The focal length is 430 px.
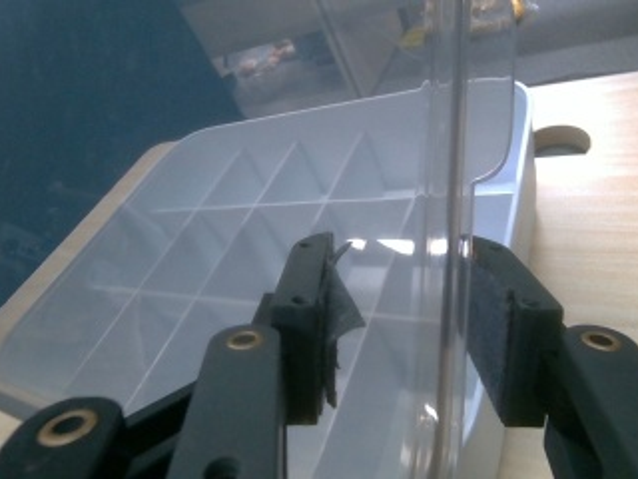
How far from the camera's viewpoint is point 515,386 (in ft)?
0.238

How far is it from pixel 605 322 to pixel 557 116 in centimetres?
19.6

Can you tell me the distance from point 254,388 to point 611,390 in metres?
0.050

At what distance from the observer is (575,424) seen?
6.2 cm

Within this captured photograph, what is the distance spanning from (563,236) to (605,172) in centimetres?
6.4

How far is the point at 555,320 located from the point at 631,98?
34.5 centimetres

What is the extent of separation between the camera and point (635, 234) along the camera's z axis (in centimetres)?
24.5

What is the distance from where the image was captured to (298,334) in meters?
0.076

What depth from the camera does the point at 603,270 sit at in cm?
24.0

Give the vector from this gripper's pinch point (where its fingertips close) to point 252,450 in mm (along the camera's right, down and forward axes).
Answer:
(-26, 16, -59)

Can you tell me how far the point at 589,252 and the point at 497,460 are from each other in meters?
0.140

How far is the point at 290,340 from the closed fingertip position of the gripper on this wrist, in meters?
0.043

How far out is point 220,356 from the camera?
69 mm

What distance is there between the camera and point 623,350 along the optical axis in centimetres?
6.6

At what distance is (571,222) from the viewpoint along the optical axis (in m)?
0.271

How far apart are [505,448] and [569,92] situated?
0.303 m

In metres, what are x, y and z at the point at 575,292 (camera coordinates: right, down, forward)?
(0.148, 0.031, 0.238)

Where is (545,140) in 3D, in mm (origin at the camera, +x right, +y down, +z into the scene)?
(191, -83, 348)

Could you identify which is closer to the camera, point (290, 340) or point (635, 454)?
point (635, 454)

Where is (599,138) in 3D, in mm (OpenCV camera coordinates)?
(210, -76, 307)

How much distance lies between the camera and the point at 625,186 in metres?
0.270
